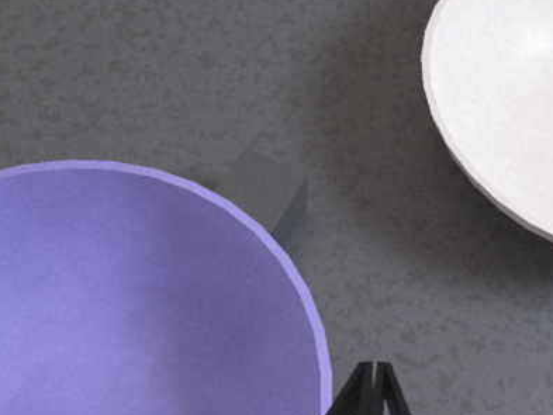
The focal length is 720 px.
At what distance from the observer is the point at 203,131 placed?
30.3 cm

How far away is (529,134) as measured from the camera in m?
0.294

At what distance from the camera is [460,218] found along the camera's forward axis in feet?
0.916

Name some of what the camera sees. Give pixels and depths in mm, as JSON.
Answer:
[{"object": "bowl", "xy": [55, 381], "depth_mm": 249}]

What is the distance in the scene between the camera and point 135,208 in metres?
0.243

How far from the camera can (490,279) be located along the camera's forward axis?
0.266 metres

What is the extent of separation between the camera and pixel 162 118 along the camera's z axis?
0.306 meters

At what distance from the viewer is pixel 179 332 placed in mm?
253

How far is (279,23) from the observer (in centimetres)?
33.1
